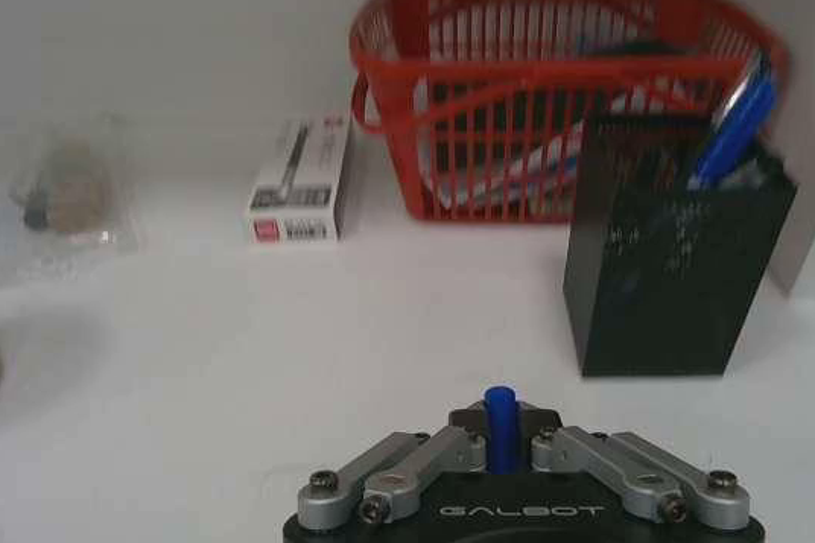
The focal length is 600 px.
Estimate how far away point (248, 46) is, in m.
0.483
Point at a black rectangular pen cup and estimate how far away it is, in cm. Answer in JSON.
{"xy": [677, 268], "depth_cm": 25.2}
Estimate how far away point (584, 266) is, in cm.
28.2
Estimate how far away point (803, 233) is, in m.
0.326
